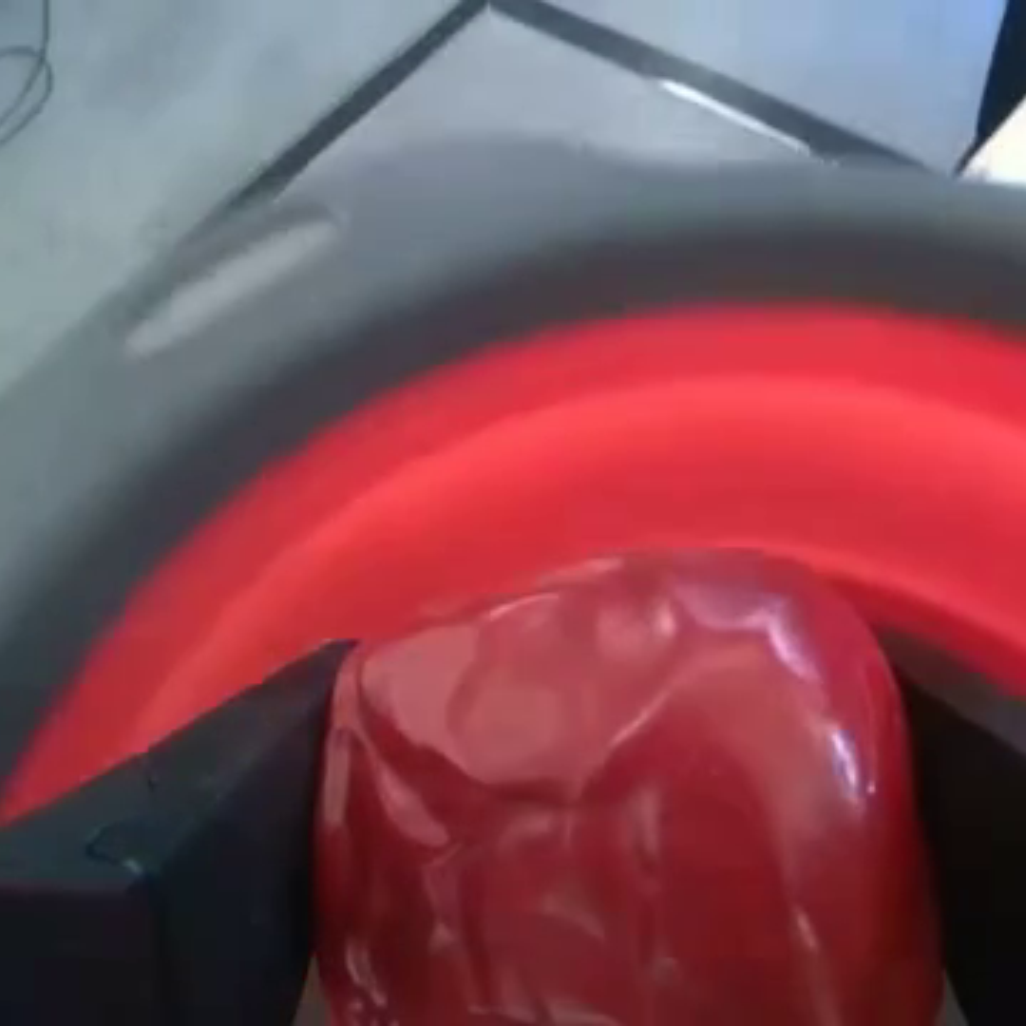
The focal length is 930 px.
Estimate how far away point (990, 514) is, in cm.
11.3
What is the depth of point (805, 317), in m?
0.117
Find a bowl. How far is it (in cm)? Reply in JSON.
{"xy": [993, 514], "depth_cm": 11.3}
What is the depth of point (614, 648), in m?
0.081
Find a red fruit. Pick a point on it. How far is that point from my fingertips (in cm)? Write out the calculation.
Where the fingertips would meet: at (627, 683), depth ≈ 11.0 cm
Red fruit: at (622, 770), depth ≈ 7.6 cm
Ahead = object depth - fingertip depth = 7.6 - 11.0 = -3.4 cm
Right of the fingertips ≈ -0.3 cm
Down from the fingertips ≈ 0.1 cm
Total distance = √(ahead² + right² + down²) = √((-3.4)² + (-0.3)² + 0.1²) = 3.4 cm
